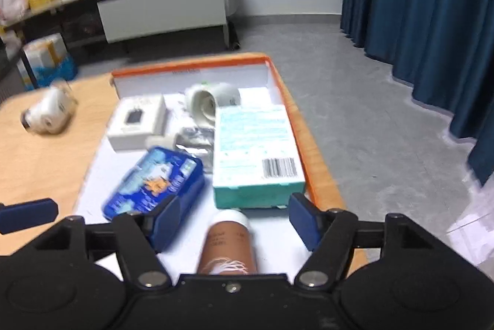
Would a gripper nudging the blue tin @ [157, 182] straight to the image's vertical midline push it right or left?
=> right
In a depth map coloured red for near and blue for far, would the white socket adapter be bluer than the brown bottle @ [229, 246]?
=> yes
